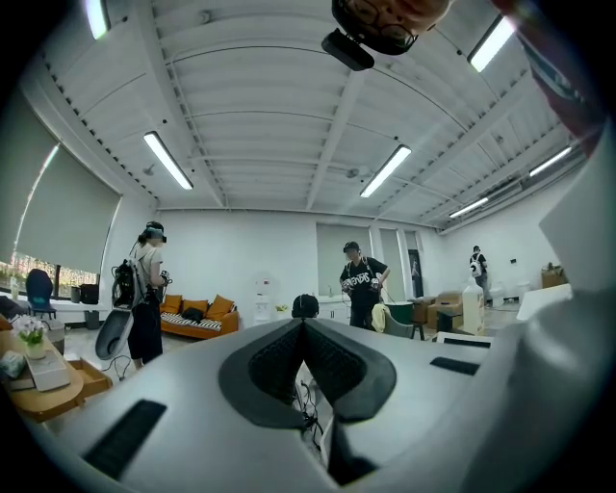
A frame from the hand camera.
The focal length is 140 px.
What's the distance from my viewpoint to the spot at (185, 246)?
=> around 8.6 ft
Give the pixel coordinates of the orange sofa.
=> (197, 316)
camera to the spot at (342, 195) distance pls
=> around 9.7 ft
